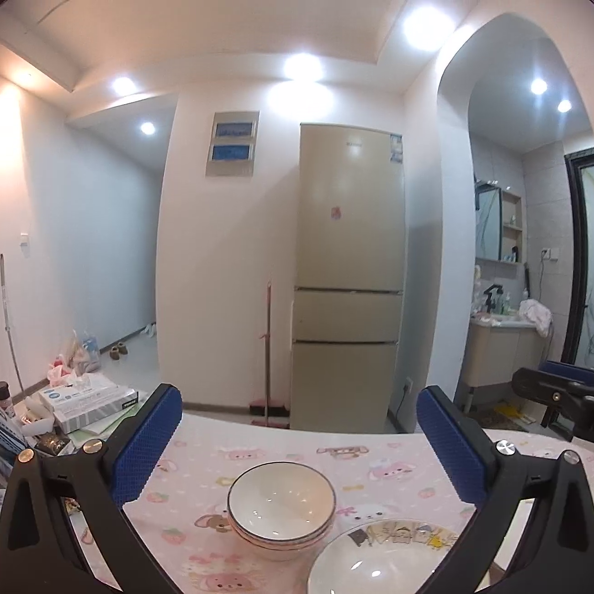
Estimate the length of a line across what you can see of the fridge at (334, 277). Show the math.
True size ~ 51.5 cm
Edge pixels: (295, 276), (403, 281)
Apparent size = sqrt((403 - 295)**2 + (281 - 276)**2) = 108 px
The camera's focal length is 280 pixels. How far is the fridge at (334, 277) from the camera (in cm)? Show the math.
Distance from the camera = focal length * true size / apparent size = 280 * 51.5 / 108 = 133.5 cm
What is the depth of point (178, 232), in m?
1.696
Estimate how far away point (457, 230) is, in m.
1.327
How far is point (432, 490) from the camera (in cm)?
34.2
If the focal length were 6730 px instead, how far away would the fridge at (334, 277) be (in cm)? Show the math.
Distance from the camera = focal length * true size / apparent size = 6730 * 51.5 / 108 = 3209.2 cm
